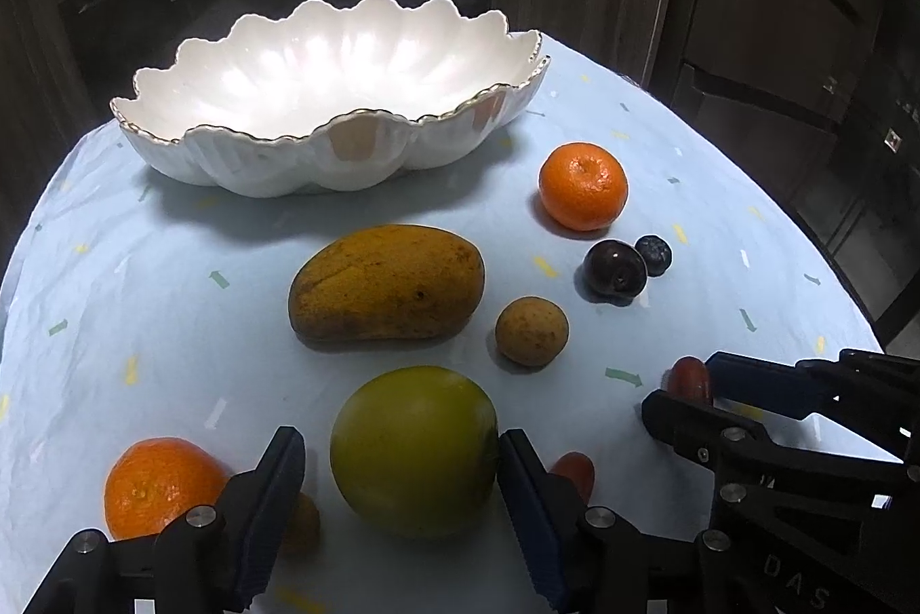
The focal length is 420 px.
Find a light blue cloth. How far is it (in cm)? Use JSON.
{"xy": [142, 318], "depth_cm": 17.2}
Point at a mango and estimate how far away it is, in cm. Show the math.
Pixel: (388, 281)
Opposite edges: (291, 285), (483, 279)
Span in pixels = √((483 − 291)² + (285 − 279)²) = 192 px
Actual span ≈ 7.1 cm
Distance = focal length × actual span ÷ span in pixels = 420 × 7.1 ÷ 192 = 15.5 cm
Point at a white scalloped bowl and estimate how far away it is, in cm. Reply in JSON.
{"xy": [320, 98], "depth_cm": 28.6}
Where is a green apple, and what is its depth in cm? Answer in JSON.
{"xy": [413, 444], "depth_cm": 9.5}
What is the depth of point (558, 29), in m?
0.480
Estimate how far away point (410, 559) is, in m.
0.115
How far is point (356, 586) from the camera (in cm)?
11.0
